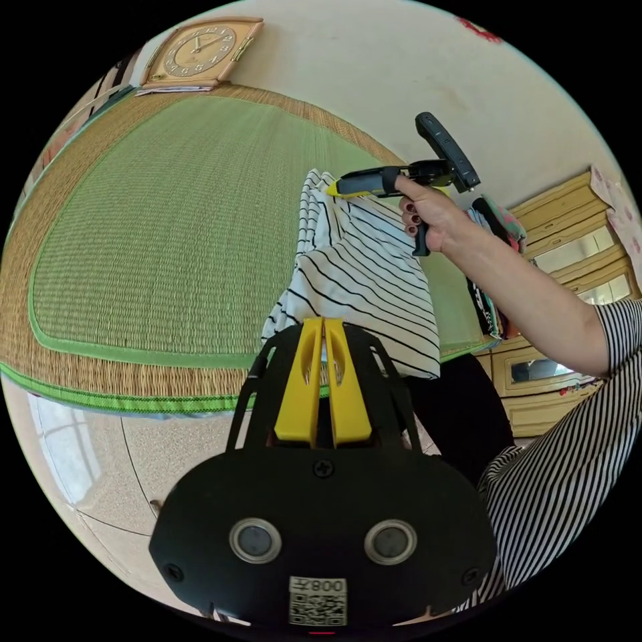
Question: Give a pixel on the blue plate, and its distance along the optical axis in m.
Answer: No blue plate visible

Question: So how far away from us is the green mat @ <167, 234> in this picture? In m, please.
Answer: 0.153 m

